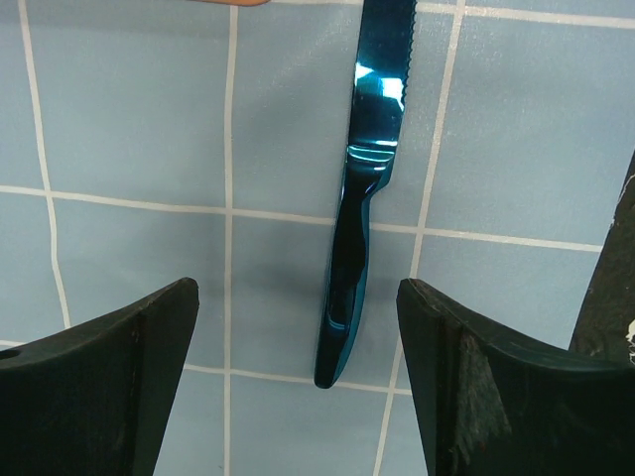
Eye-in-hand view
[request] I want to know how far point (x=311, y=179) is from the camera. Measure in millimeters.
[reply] ~160 millimeters.
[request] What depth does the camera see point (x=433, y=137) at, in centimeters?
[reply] ~15.2 centimeters.
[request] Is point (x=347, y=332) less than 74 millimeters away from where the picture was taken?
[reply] No.
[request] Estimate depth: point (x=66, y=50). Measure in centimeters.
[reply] ~15.0 centimeters.
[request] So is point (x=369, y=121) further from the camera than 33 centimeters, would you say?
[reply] No.
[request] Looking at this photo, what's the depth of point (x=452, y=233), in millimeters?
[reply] ~163 millimeters.
